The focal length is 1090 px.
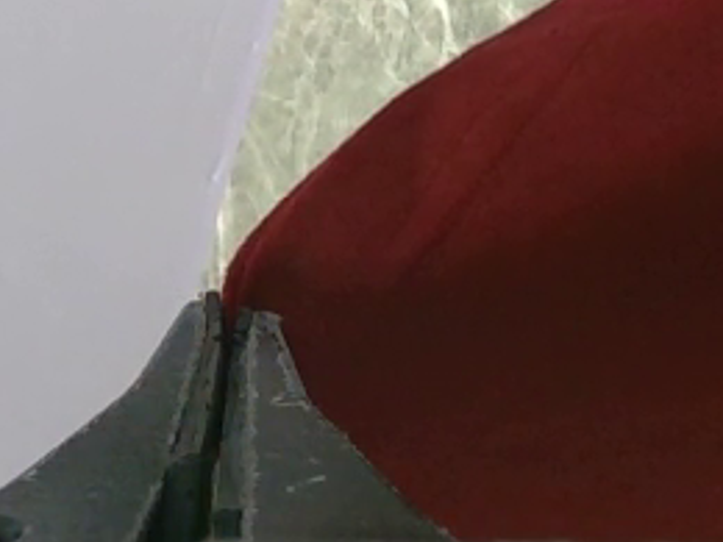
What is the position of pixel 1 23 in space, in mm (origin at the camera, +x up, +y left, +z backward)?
(115, 167, -488)

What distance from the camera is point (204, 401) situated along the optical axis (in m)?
0.108

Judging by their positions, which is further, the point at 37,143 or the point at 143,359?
the point at 143,359

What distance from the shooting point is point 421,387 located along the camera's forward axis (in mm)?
180

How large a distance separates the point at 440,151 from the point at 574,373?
0.048m

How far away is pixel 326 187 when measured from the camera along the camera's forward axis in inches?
6.78

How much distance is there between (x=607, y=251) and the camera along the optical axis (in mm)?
187

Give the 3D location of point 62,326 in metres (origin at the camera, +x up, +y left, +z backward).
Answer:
(-0.031, 0.166, -0.596)

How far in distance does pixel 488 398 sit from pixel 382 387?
0.021 metres

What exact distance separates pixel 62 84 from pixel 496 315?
39.2 cm

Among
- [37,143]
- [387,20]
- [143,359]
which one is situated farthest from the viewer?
[143,359]

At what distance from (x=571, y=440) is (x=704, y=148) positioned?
56mm

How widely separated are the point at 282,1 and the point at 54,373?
0.245 meters

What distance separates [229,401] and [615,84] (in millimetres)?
103

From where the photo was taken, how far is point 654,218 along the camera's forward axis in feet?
0.622

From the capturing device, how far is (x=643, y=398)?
8.09 inches

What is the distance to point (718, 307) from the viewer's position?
8.09 inches

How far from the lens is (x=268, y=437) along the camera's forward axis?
9.7cm

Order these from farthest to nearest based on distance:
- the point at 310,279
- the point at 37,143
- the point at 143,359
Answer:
the point at 143,359 > the point at 37,143 > the point at 310,279

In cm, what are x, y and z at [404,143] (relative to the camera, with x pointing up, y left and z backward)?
(2.1, -0.7, -17.7)

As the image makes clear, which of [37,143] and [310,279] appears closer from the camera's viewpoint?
[310,279]

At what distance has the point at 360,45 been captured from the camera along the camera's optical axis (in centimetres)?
50.3

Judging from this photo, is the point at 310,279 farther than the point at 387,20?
No
